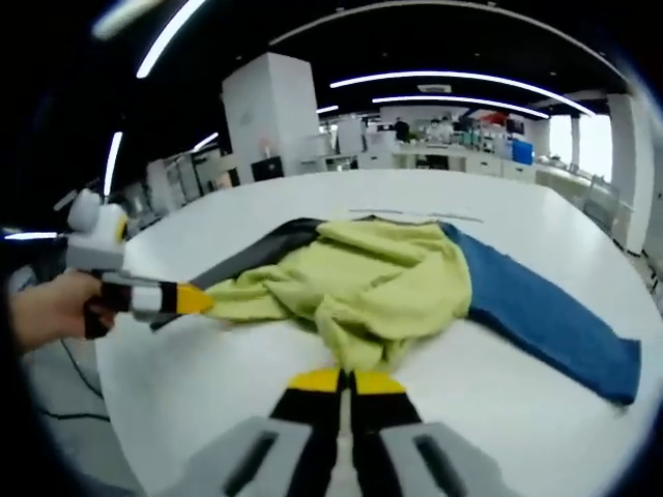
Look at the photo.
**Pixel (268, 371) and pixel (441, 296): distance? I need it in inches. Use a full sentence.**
The straight-line distance between pixel (268, 371) and pixel (441, 296) is 6.6 inches.

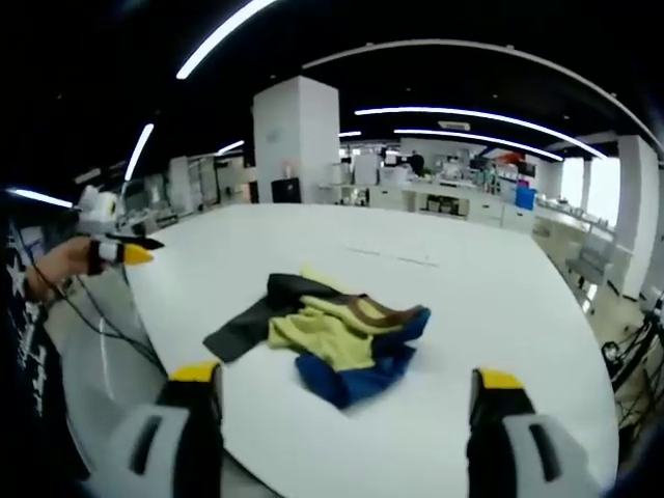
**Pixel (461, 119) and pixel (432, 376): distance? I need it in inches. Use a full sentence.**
The straight-line distance between pixel (461, 119) and pixel (432, 376) is 250.7 inches.

